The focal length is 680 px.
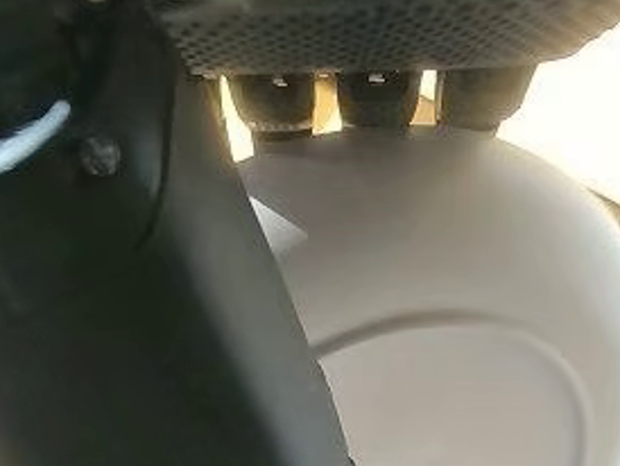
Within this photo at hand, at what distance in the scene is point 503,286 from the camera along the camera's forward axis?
0.418ft

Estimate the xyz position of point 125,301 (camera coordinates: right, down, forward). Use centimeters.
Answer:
(-1.5, 0.5, 5.4)

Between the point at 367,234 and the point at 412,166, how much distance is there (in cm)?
1.7

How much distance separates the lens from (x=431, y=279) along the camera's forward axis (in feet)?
0.400

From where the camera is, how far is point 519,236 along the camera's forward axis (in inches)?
5.21

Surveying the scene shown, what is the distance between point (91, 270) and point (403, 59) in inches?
1.77

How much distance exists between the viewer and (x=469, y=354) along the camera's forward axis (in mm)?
125

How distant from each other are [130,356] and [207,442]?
0.011 meters

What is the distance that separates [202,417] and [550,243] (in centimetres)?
9.7

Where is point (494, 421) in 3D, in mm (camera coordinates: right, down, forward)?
(37, 38, 135)

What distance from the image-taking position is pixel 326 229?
0.393ft

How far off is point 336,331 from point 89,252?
0.229ft

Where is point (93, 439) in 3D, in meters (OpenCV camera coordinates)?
(-0.019, 0.018, 0.058)

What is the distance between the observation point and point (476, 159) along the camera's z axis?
0.434 ft

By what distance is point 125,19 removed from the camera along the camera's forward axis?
0.054 meters

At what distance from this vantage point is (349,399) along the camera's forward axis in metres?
0.123

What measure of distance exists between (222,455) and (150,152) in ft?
0.091

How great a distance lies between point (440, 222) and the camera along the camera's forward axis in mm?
126
